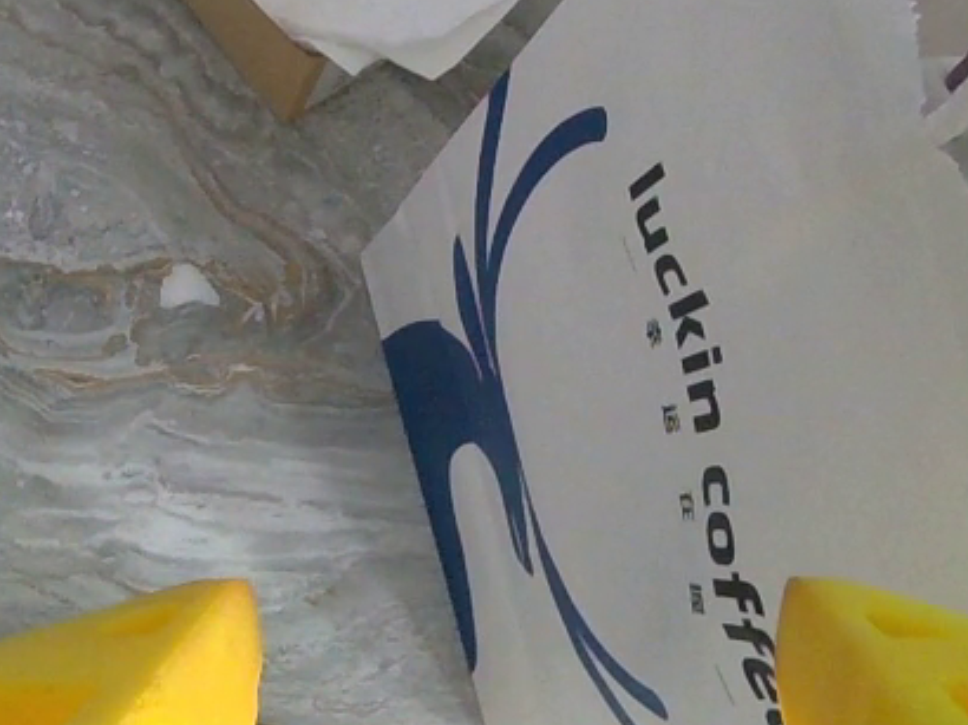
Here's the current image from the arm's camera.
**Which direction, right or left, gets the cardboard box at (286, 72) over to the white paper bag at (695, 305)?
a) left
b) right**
b

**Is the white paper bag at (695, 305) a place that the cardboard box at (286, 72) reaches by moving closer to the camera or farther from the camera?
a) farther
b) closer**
b

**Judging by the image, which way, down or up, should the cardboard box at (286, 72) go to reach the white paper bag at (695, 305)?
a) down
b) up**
a

